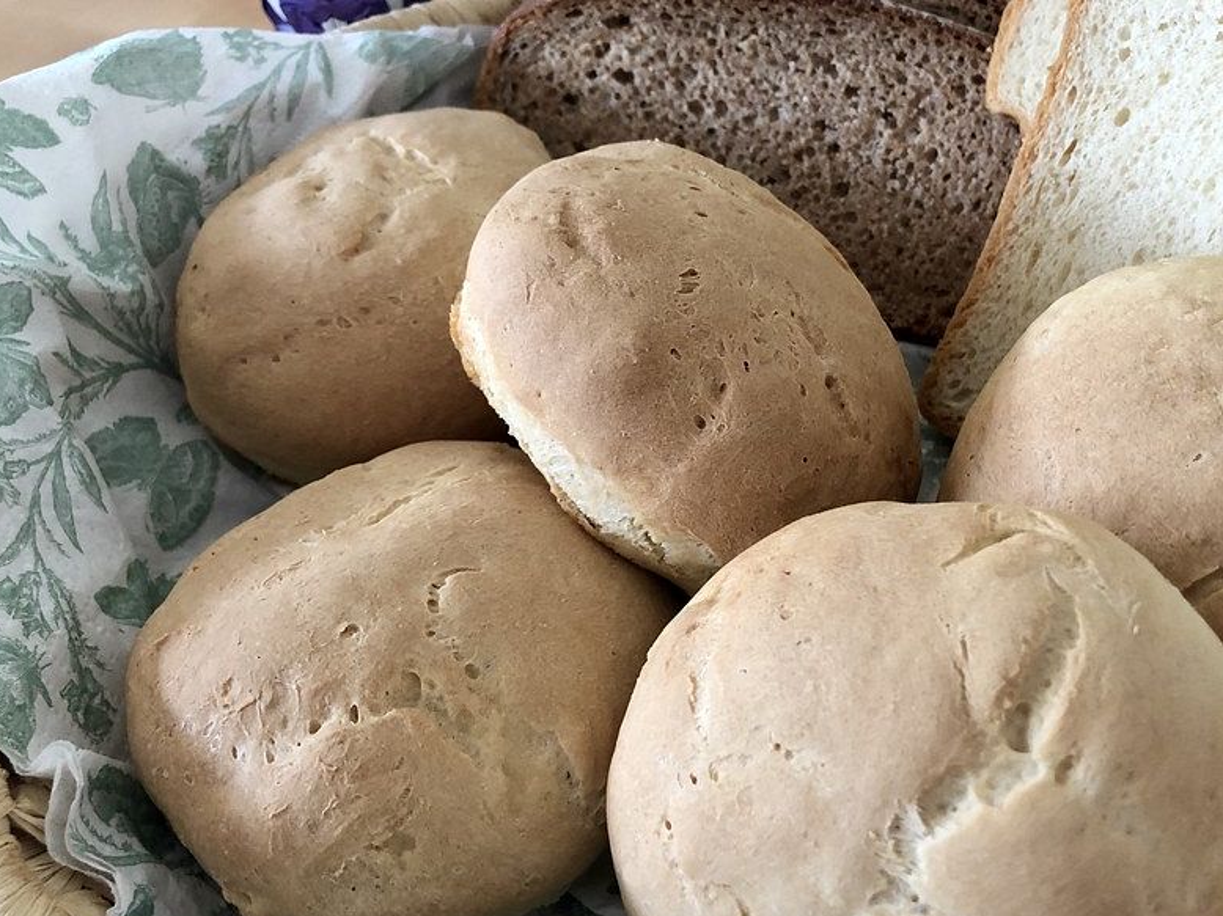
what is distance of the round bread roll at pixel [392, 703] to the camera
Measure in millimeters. 349
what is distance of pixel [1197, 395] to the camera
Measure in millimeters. 345
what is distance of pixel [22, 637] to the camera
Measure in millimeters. 367
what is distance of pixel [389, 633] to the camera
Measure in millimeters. 353
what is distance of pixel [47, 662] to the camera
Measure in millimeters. 368
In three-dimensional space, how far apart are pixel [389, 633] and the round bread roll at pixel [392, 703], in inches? 0.5
